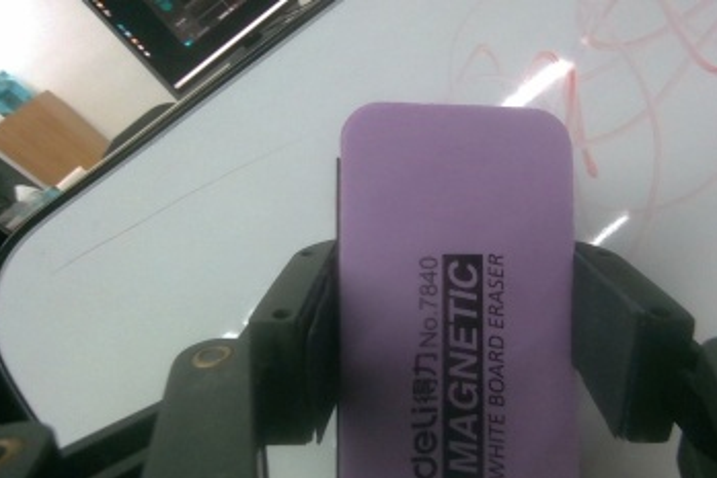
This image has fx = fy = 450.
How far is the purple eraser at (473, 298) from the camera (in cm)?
9.3
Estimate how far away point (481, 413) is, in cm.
9.0
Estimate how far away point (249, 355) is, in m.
0.069
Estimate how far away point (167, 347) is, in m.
0.126
